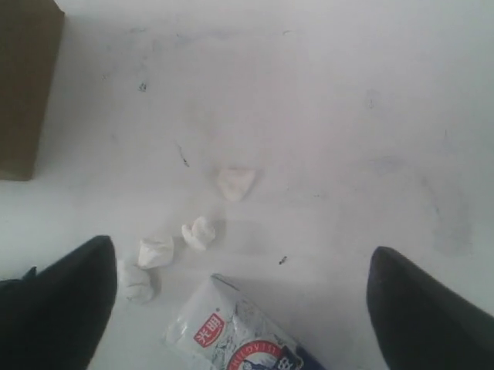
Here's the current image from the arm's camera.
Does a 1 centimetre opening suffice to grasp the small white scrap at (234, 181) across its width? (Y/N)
N.
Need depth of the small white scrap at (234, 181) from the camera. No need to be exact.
27 centimetres.
